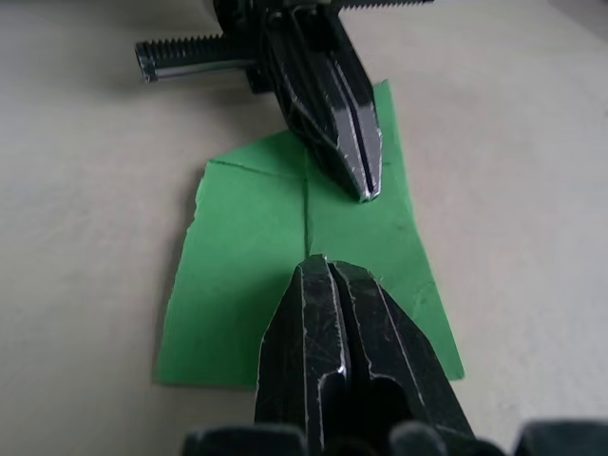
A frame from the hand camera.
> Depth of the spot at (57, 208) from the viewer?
113 millimetres
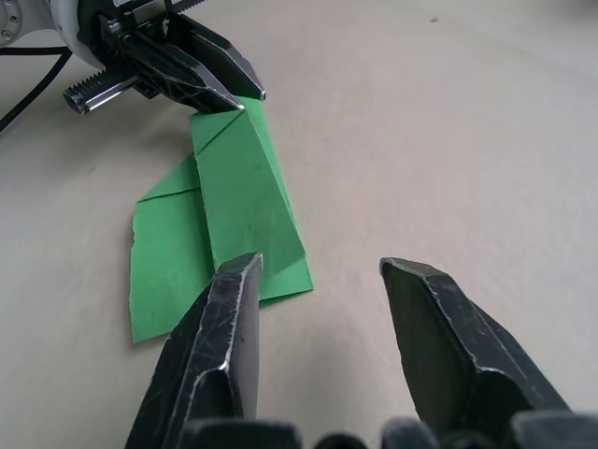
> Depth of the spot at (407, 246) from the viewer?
150 millimetres
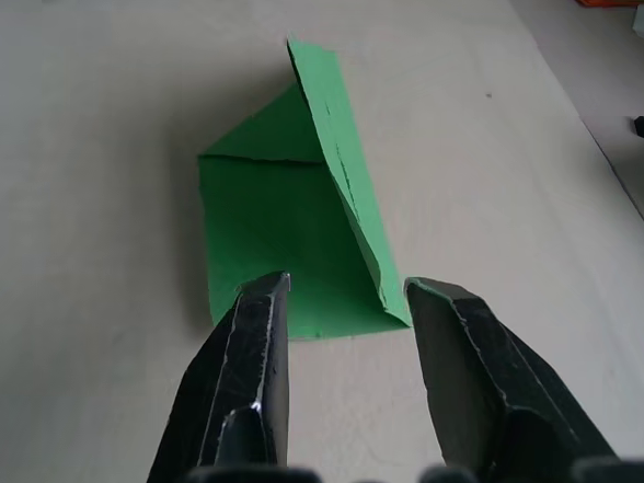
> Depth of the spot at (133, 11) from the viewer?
181 millimetres
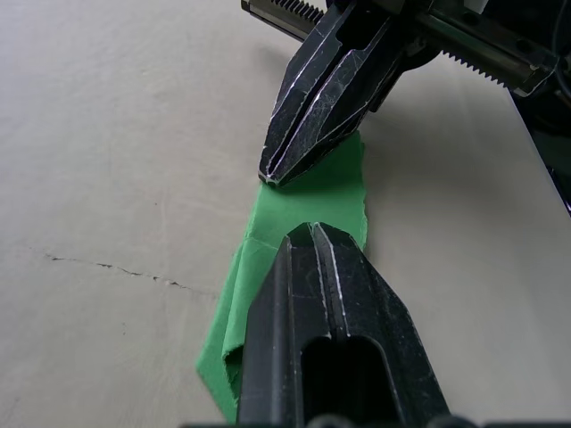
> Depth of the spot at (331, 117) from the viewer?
110 millimetres
